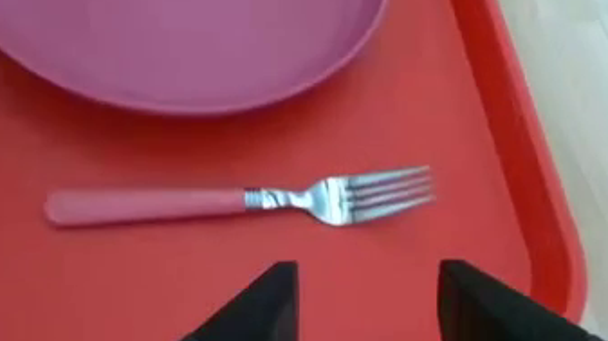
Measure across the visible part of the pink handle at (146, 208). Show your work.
Physical size ≈ 9.6 cm
Endpoints: (46, 208), (244, 208)
Apparent size = 244 - 46 = 198 px
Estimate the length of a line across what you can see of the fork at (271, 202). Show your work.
Physical size ≈ 20.1 cm
Endpoints: (47, 217), (431, 192)
Apparent size = sqrt((431 - 47)^2 + (217 - 192)^2) = 385 px
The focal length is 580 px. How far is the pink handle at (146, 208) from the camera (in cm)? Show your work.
Distance from the camera = focal length * physical size / apparent size = 580 * 9.6 / 198 = 28.1 cm
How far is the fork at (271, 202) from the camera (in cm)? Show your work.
Distance from the camera = focal length * physical size / apparent size = 580 * 20.1 / 385 = 30.3 cm
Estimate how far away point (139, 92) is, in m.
0.307
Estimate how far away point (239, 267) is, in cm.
29.3
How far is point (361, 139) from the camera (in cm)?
33.8
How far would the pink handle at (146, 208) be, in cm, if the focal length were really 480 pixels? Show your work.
Distance from the camera = focal length * physical size / apparent size = 480 * 9.6 / 198 = 23.3 cm
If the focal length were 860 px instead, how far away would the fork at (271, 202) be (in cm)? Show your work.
Distance from the camera = focal length * physical size / apparent size = 860 * 20.1 / 385 = 44.9 cm
